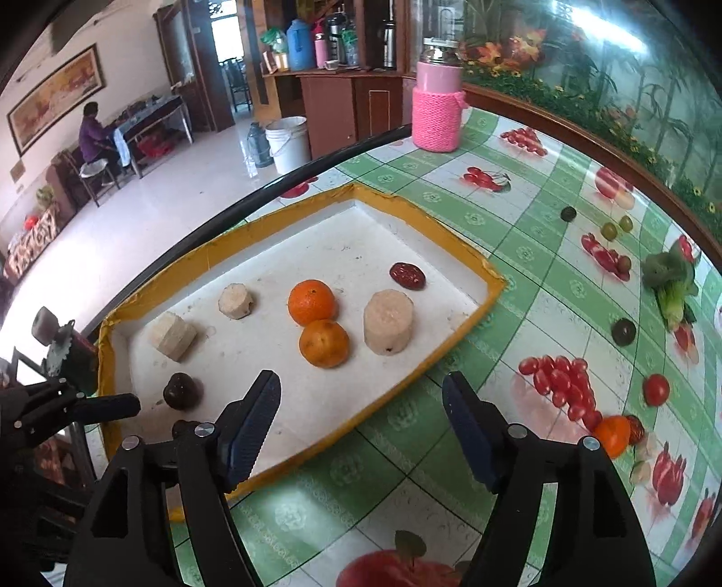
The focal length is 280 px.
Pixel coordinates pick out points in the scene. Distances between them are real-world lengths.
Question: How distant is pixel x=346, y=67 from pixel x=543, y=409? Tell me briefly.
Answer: distance from pixel x=543, y=409 to pixel x=346, y=67 is roughly 160.2cm

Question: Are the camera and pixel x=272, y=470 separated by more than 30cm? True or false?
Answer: False.

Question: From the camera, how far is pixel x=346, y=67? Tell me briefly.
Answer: Pixel x=346, y=67 appears at a camera distance of 107.2cm.

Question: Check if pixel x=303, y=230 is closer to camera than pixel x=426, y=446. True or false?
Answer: False.

